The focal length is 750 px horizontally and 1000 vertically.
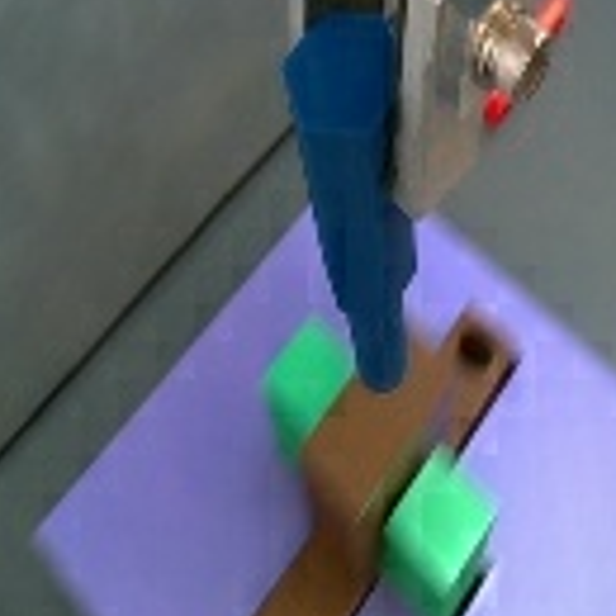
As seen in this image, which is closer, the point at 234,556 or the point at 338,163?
the point at 338,163

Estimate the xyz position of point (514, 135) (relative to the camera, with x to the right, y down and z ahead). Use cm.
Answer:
(14.1, -8.9, 49.9)

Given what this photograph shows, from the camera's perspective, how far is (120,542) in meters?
0.349

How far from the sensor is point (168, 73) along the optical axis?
46.0cm

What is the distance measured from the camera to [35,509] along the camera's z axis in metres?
0.417

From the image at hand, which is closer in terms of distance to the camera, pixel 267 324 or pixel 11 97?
pixel 267 324

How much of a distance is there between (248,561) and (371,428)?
97 mm

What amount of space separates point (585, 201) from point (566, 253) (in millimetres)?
35

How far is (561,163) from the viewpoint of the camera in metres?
0.487

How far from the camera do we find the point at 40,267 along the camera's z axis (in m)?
0.431

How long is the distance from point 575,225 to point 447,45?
38.5 cm

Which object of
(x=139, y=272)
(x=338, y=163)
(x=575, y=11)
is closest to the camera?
(x=338, y=163)

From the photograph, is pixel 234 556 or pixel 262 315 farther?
pixel 262 315

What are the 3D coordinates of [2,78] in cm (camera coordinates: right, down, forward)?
(-17.0, -9.6, 41.3)

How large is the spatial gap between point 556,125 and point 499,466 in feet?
0.741

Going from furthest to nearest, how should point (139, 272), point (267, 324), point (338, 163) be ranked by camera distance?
1. point (139, 272)
2. point (267, 324)
3. point (338, 163)

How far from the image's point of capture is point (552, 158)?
488mm

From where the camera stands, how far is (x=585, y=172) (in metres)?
0.481

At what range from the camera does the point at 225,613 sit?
1.090 feet

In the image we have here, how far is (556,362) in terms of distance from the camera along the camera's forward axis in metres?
0.369

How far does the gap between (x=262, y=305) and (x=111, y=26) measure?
163mm

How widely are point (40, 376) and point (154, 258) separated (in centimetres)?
8.5

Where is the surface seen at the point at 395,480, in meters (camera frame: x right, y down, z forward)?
(0.033, 0.049, 0.281)
